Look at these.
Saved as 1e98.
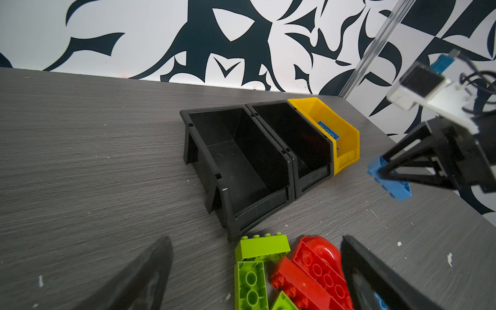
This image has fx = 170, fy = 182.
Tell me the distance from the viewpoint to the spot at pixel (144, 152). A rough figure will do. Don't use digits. Twenty-nine centimetres.
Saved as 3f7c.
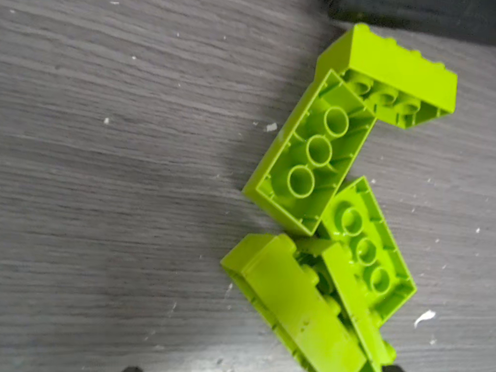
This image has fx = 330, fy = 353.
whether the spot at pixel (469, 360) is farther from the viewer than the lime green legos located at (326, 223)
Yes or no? Yes.
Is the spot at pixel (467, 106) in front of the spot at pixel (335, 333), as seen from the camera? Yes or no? No.
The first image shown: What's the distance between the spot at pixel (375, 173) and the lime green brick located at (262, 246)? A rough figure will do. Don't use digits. Twenty-one centimetres.
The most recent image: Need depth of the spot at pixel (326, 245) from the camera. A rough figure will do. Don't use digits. Thirteen centimetres.
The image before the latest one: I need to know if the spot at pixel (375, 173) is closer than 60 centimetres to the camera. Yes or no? Yes.
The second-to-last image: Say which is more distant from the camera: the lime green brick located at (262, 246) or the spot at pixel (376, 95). The spot at pixel (376, 95).
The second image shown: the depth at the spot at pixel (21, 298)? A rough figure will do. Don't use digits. Twelve centimetres.
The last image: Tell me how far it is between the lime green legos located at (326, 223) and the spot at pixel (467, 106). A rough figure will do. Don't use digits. Fourteen centimetres.
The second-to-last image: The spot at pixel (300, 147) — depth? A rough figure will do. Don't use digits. Thirty-nine centimetres.
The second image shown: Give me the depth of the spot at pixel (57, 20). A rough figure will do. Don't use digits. Thirteen centimetres.
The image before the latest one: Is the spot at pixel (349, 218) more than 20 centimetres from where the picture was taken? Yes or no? Yes.
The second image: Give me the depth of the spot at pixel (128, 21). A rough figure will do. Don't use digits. Fourteen centimetres.
